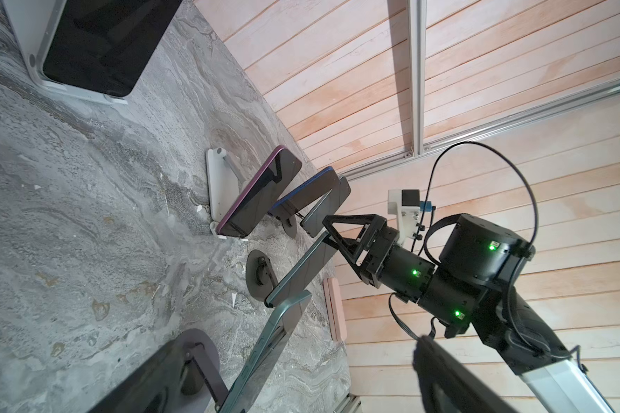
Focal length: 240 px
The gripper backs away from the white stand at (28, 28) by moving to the right.
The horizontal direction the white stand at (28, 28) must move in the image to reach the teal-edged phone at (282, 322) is right.
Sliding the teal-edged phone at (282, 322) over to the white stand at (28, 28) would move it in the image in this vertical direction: up.
